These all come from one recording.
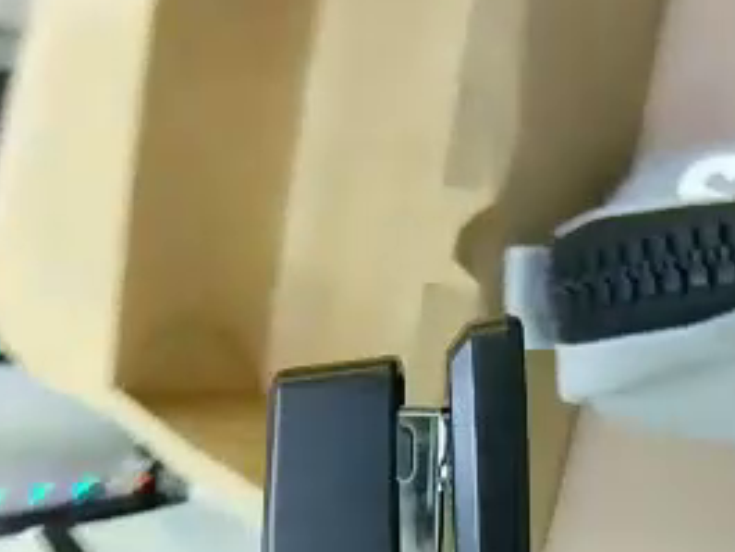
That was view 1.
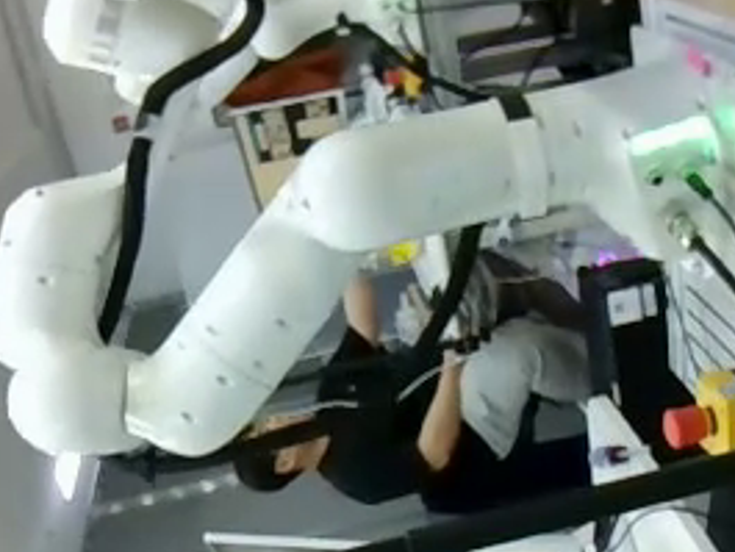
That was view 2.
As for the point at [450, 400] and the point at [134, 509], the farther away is the point at [134, 509].
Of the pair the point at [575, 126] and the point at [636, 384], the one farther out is the point at [636, 384].
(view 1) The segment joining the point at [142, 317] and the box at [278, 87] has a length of 4.7 inches.
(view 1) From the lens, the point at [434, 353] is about 11.4 inches away.
